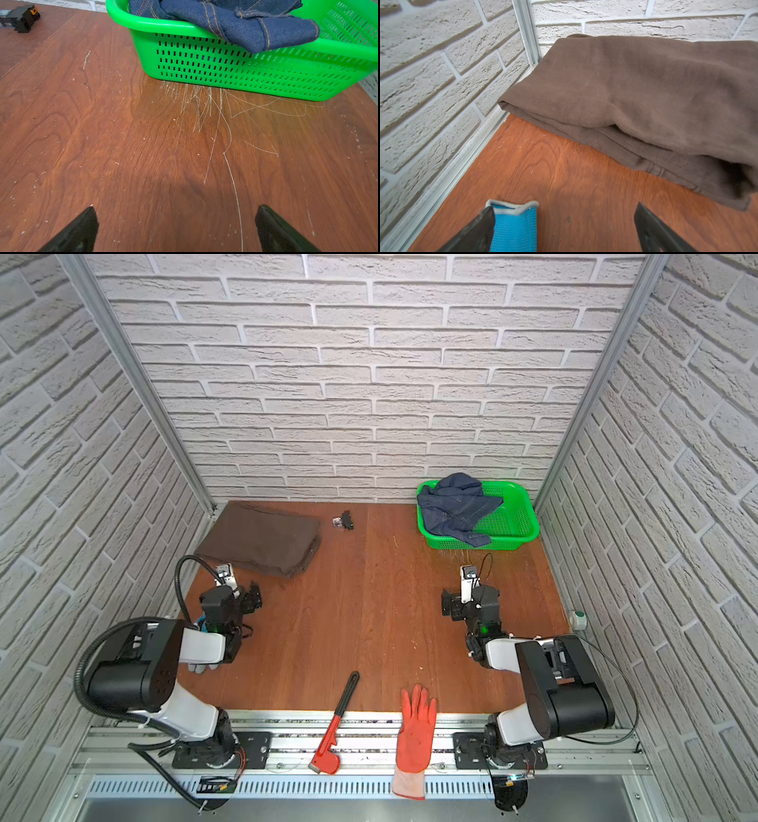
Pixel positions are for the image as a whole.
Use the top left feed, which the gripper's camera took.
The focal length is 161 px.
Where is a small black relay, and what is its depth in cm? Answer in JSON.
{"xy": [16, 18], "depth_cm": 30.5}
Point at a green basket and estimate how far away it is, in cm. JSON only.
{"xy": [229, 65], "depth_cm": 20.7}
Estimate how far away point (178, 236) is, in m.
0.138
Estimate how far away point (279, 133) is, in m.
0.203
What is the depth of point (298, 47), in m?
0.168
